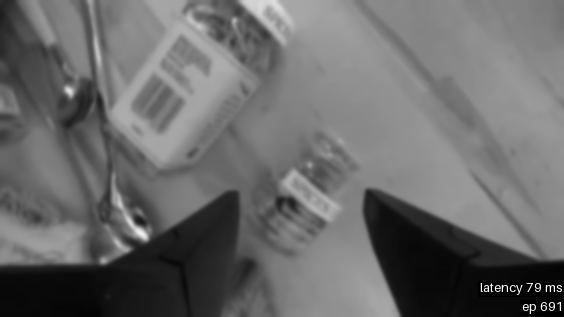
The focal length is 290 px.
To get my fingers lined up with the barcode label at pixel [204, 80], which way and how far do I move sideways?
left 4.7 cm
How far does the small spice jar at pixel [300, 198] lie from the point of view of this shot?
12.9 cm
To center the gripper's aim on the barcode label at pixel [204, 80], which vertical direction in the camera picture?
up
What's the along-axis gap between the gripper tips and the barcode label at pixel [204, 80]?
4.3 cm
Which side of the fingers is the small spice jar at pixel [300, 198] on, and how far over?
left 0.2 cm
